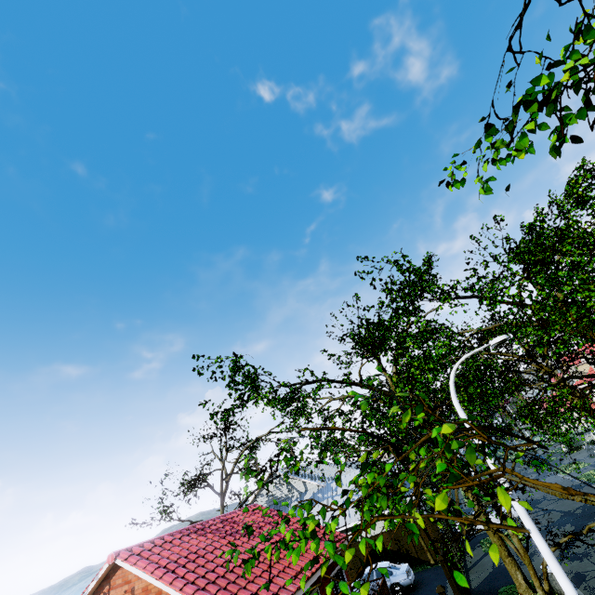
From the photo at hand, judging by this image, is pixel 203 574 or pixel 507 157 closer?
pixel 507 157

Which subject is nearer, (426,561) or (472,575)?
(472,575)

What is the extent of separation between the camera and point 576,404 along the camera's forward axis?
13953 millimetres

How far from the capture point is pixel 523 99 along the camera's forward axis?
2.41 m

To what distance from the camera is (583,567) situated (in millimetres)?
13680

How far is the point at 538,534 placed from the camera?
24.7ft

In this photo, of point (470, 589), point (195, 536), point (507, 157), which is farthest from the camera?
point (470, 589)

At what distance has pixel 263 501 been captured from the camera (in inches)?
1225

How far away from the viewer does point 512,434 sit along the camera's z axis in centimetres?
254

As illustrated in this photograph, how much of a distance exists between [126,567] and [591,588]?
724 inches

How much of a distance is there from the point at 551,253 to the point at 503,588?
53.1 ft

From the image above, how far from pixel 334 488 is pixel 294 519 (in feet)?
37.6

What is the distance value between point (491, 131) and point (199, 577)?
15044mm

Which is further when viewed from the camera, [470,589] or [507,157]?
[470,589]

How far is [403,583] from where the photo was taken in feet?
57.0

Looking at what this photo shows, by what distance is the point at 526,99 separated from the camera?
2.41 metres

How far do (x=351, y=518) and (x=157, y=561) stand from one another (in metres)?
18.7

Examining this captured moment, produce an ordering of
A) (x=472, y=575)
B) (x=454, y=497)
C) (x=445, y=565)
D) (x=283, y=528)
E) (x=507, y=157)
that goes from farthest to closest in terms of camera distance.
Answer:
(x=454, y=497) → (x=472, y=575) → (x=445, y=565) → (x=507, y=157) → (x=283, y=528)

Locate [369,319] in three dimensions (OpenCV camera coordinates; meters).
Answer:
(3.96, 1.20, 16.36)

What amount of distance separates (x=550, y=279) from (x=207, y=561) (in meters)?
15.4

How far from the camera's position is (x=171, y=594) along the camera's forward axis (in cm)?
1000

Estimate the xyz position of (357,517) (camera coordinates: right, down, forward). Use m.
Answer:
(4.95, 18.16, 24.58)

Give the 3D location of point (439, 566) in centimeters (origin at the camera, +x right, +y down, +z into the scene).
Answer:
(924, 1754, 1939)
